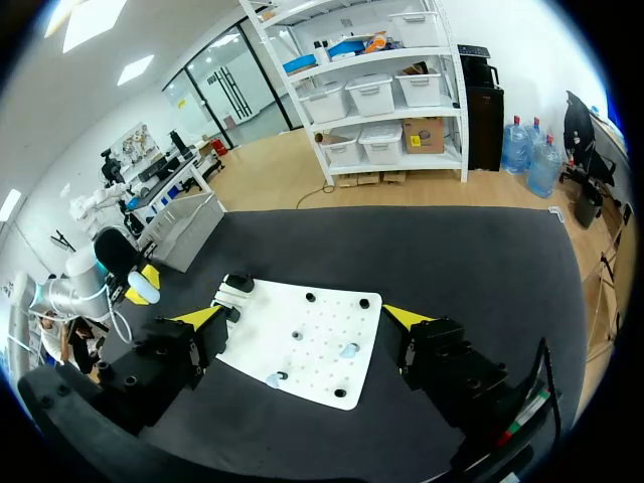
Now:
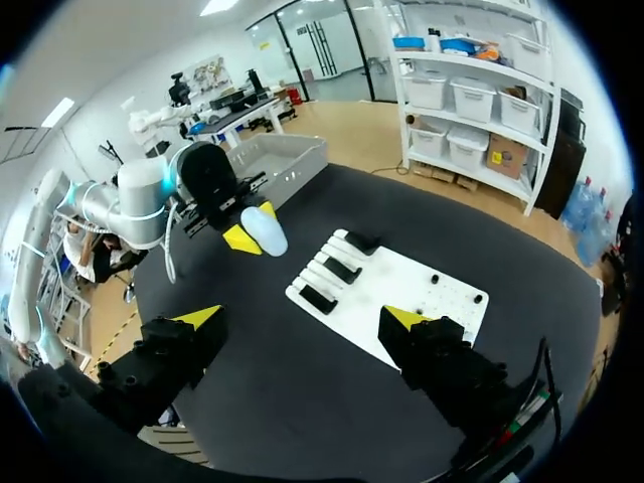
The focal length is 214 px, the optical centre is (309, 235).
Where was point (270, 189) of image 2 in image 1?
[173, 252]
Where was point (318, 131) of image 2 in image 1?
[245, 176]
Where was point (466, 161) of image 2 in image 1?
[385, 156]
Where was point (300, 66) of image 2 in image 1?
[218, 116]
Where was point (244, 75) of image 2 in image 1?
[167, 138]
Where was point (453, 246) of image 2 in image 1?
[332, 255]
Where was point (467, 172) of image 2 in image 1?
[390, 166]
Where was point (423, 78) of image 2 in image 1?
[320, 94]
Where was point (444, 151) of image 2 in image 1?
[362, 155]
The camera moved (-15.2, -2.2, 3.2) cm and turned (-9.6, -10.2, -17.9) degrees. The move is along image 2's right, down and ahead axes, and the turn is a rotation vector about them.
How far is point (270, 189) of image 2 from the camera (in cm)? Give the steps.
Same point in image 1: (173, 252)
Lens distortion: too large to triangulate
Depth ≈ 45.7 cm
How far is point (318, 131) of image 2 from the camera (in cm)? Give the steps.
Same point in image 1: (245, 176)
Lens distortion: too large to triangulate
Depth ≈ 259.8 cm
